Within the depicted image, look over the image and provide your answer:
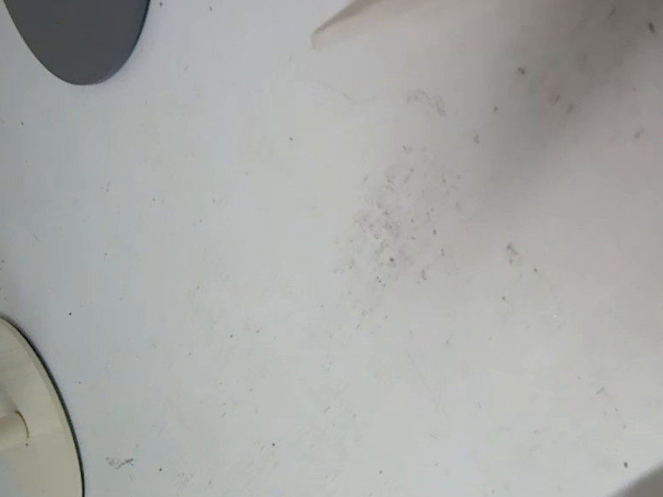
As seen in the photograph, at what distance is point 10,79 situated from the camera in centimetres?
37.6

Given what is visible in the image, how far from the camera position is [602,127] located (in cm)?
12.9

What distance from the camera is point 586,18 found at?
0.128 metres

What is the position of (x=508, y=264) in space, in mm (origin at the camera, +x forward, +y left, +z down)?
(158, -49, 4)

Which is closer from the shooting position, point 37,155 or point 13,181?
point 37,155

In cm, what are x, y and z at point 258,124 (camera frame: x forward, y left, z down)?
(22.9, 2.2, -4.1)

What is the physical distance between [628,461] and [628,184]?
0.231ft

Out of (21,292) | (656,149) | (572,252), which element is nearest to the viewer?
(656,149)

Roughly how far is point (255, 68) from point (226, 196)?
0.051 m

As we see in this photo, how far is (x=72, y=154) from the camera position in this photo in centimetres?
34.3

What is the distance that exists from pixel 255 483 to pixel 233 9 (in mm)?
186

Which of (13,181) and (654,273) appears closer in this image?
(654,273)

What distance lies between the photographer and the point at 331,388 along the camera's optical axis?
230 millimetres

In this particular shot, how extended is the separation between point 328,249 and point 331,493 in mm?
95

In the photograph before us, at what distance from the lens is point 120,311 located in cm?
34.3

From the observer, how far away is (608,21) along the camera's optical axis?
12.4cm

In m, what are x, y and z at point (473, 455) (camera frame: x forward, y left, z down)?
(0.182, -0.045, 0.062)

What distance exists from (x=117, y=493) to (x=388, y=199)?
293 mm

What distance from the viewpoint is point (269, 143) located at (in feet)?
0.744

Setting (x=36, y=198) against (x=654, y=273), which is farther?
(x=36, y=198)

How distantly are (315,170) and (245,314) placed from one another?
76 mm

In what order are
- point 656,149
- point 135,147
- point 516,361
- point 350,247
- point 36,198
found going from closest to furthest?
point 656,149 < point 516,361 < point 350,247 < point 135,147 < point 36,198

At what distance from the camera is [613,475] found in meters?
0.144
